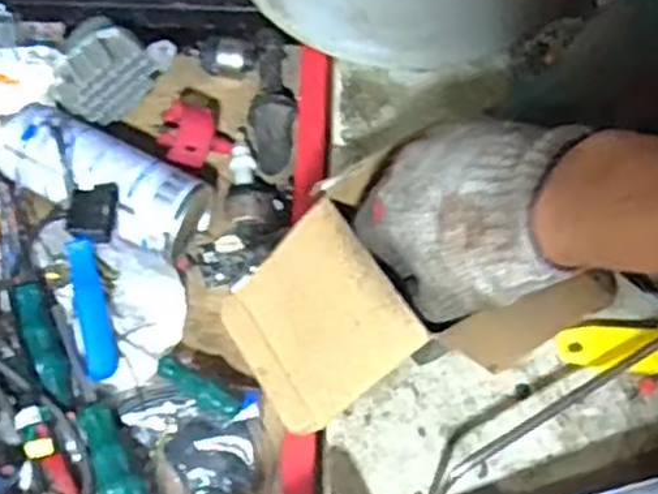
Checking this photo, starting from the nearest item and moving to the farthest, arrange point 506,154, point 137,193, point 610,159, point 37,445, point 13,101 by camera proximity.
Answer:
point 610,159 → point 506,154 → point 37,445 → point 137,193 → point 13,101

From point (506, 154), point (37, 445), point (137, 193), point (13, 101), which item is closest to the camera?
point (506, 154)

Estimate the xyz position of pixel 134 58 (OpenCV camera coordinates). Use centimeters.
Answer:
(-14.6, -14.2, 64.7)

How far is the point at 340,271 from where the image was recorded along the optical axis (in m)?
0.476

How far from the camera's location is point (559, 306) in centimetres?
47.2

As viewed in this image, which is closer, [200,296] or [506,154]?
[506,154]

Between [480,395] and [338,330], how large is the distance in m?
0.090

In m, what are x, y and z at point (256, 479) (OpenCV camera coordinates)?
(-0.050, 0.160, 0.597)

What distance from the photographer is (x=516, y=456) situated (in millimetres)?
479

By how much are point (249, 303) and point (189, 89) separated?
0.909 feet

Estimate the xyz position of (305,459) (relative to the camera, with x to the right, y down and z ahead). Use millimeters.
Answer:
(-15, 139, 567)

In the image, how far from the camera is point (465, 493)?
0.470m

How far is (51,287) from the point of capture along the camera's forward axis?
63.0 centimetres

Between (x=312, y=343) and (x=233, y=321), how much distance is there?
5.4 centimetres

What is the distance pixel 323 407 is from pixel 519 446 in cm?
10.8

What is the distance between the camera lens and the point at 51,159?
629mm

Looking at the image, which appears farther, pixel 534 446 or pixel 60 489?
pixel 60 489

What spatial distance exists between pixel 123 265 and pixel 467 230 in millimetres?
313

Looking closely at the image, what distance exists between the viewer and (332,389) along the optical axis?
0.478 meters

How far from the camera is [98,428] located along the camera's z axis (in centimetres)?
57.4

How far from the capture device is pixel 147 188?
0.616 m

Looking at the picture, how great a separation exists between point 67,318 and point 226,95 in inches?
9.01
